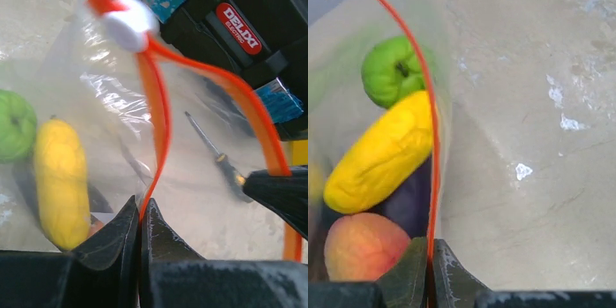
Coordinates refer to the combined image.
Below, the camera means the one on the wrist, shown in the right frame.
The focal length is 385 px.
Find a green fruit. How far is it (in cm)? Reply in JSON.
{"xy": [393, 70], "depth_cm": 31.1}
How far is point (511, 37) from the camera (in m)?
0.446
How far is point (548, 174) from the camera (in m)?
0.393
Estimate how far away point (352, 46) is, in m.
0.503
